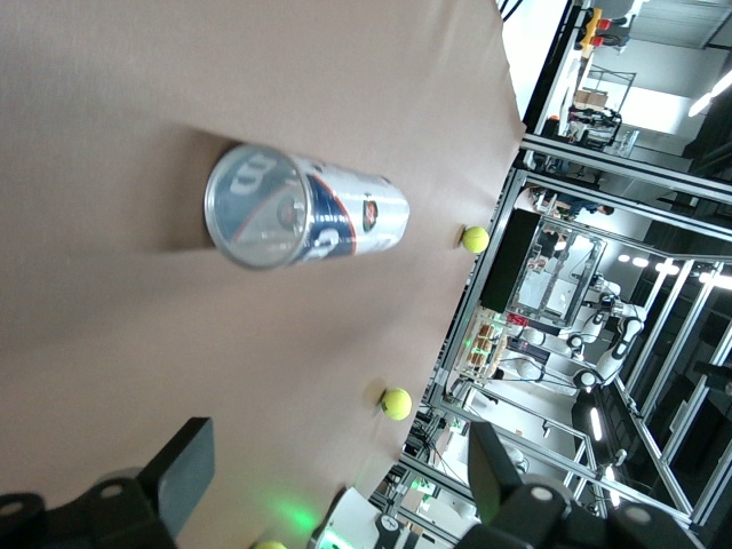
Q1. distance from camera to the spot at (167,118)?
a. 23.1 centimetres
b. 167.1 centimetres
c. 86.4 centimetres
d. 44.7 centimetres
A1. a

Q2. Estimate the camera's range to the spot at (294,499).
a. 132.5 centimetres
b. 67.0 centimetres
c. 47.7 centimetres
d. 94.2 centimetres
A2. b

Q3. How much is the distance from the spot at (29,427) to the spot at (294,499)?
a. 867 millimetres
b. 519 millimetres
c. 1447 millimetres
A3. b

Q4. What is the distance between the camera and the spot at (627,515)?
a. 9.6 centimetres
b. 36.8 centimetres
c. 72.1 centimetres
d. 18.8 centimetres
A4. a

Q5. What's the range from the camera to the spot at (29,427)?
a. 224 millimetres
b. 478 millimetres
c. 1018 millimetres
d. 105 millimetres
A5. a

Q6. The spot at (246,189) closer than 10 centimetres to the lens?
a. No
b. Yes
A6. a

